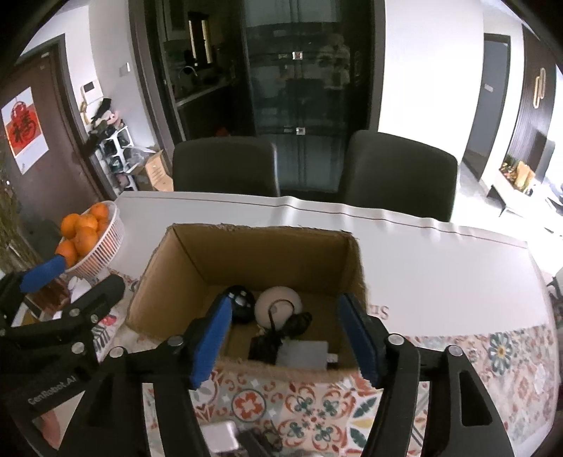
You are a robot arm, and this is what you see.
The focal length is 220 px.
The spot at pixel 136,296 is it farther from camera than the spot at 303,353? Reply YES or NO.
NO

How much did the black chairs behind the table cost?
Can't tell from a photo.

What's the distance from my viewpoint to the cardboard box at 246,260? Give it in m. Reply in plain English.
The cardboard box at 246,260 lies at roughly 0.290 m from the camera.

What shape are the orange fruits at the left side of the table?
The orange fruits are round.

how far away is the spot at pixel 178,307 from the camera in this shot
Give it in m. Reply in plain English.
Measured from the camera, the spot at pixel 178,307 is 0.273 m away.

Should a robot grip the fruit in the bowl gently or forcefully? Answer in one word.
Gently

